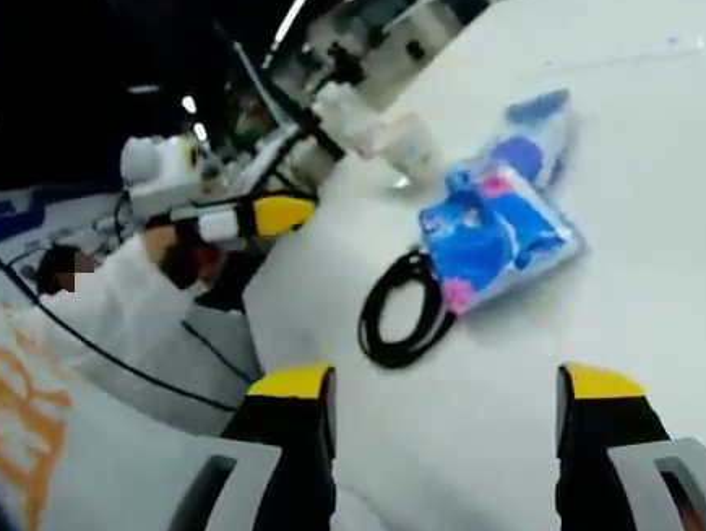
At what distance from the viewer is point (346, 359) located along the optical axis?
1.153ft

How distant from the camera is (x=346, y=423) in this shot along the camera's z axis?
0.298 metres

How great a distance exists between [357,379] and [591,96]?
15.20 inches

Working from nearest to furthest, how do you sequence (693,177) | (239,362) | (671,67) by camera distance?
(693,177)
(671,67)
(239,362)

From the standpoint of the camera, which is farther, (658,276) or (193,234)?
(193,234)

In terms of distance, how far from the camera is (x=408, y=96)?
0.765 meters

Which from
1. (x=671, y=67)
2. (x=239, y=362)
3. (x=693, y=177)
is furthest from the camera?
(x=239, y=362)

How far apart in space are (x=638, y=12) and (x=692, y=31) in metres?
0.141

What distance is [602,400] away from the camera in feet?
0.226

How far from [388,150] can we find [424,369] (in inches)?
9.99

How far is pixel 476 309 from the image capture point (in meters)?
0.258

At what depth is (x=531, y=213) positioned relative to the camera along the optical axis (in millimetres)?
234

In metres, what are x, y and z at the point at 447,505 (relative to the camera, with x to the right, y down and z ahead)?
(0.048, 0.161, 0.181)

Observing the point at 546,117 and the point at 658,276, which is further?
the point at 546,117

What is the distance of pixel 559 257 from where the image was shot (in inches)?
7.90

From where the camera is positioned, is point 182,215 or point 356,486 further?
point 182,215

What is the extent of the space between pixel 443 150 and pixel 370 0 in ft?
15.019

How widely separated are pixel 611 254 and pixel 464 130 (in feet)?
1.052

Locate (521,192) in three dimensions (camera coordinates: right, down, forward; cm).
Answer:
(13.9, -6.0, 25.7)

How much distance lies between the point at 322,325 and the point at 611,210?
0.341 meters

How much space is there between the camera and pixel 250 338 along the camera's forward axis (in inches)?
24.83

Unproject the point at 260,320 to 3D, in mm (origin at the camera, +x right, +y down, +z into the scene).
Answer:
(-170, 102, 605)

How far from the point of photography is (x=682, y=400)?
10.5 cm
